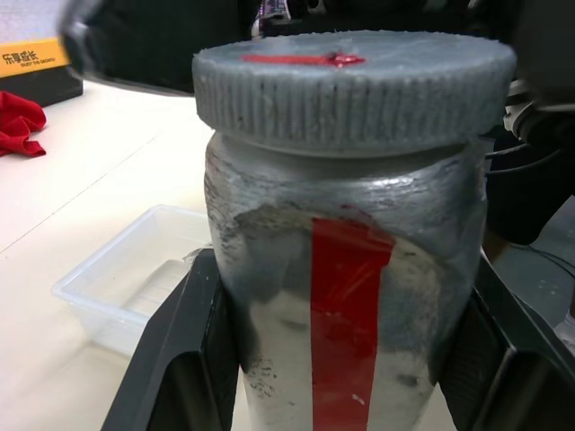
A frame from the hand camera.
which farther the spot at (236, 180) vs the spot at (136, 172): the spot at (136, 172)
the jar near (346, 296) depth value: 0.06 m
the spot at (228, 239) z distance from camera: 0.06 m
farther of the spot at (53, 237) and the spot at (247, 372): the spot at (53, 237)
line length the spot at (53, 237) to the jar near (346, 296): 0.33 m
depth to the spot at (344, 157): 0.05 m
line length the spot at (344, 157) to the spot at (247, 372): 0.05 m
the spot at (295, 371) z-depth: 0.07 m
